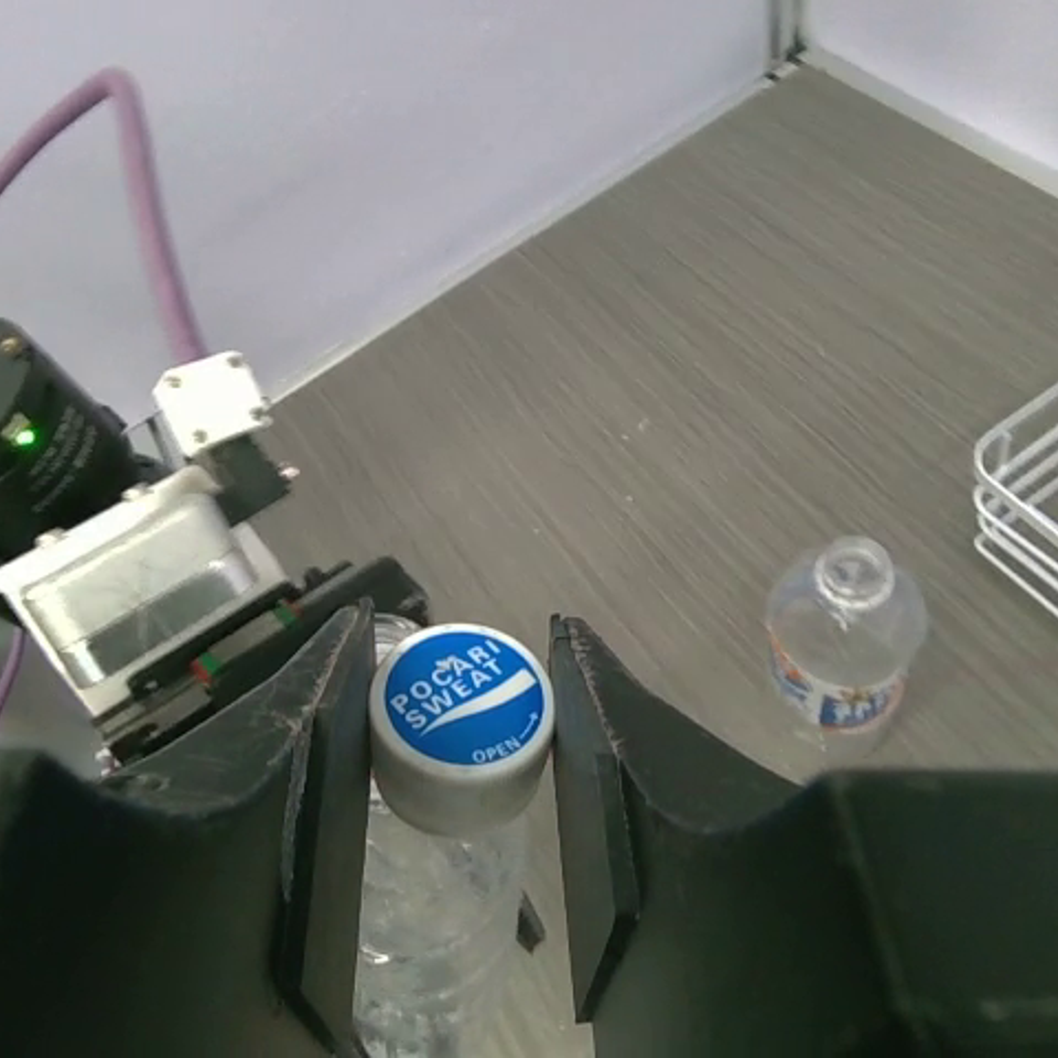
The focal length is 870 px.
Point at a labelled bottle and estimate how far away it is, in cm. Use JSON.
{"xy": [845, 618], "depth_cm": 37.8}
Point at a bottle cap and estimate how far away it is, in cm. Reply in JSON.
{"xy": [463, 699], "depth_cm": 12.9}
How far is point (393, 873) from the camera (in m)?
0.177
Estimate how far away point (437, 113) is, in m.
0.744
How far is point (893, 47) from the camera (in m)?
0.764
